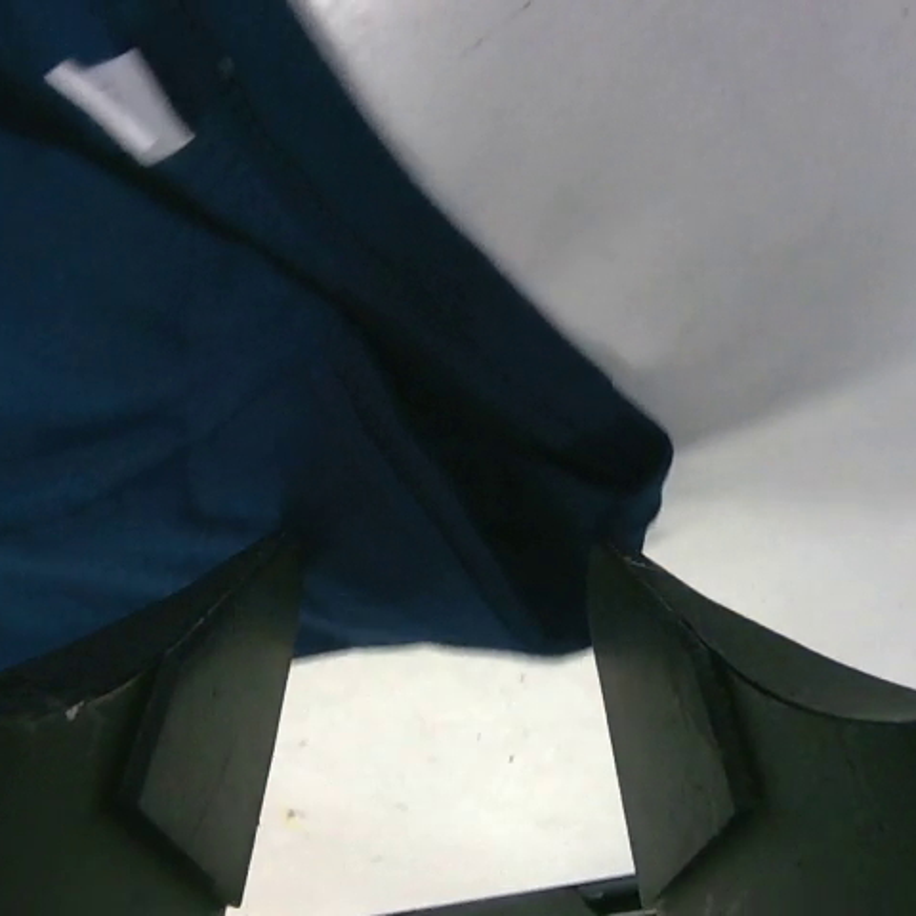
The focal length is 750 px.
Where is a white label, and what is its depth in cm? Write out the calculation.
Pixel: (119, 105)
Endpoints: (101, 125), (154, 72)
Apparent size = √((154 - 101)² + (125 - 72)²) = 75 px
Physical size ≈ 1.1 cm
Distance from the camera = focal length · physical size / apparent size = 750 · 1.1 / 75 = 11.0 cm
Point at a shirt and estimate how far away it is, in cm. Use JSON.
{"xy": [481, 554], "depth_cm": 15.3}
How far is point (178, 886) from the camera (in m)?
0.09
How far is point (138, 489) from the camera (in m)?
0.15
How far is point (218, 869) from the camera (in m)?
0.10
